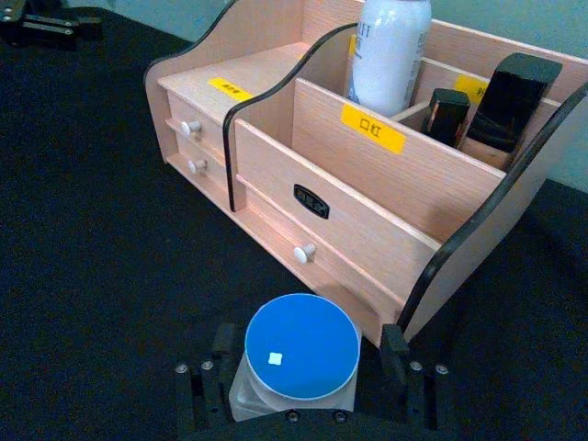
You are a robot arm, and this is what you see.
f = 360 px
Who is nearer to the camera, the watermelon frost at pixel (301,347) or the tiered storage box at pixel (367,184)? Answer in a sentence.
Out of the watermelon frost at pixel (301,347) and the tiered storage box at pixel (367,184), closest to the camera is the watermelon frost.
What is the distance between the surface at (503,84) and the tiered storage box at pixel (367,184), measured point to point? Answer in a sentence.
The Euclidean distance from the surface at (503,84) to the tiered storage box at pixel (367,184) measures 10 cm.
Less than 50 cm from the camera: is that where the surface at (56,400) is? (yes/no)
yes
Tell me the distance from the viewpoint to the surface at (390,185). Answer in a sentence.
In camera coordinates, the surface at (390,185) has a depth of 24 cm.
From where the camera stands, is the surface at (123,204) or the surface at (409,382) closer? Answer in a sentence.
Between the surface at (123,204) and the surface at (409,382), the lens is nearest to the surface at (409,382).
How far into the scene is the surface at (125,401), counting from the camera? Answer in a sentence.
The distance between the lens and the surface at (125,401) is 20 cm.
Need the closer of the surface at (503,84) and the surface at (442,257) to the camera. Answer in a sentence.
Of the surface at (442,257) and the surface at (503,84), the one nearer the lens is the surface at (442,257).
